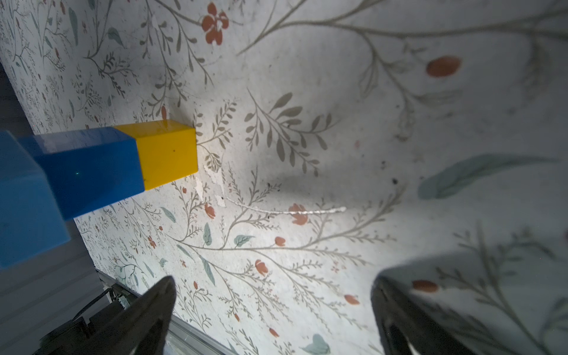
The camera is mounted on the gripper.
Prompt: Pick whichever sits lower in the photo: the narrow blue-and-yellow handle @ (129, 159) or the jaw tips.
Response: The jaw tips

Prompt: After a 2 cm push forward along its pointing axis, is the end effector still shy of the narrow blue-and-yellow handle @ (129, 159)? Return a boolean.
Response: True

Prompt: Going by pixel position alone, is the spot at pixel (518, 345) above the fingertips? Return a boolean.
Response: False

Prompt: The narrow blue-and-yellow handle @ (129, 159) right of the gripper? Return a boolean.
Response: False

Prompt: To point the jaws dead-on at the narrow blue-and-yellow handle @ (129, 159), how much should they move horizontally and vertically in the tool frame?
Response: Left by 8.3 cm; up by 4.5 cm

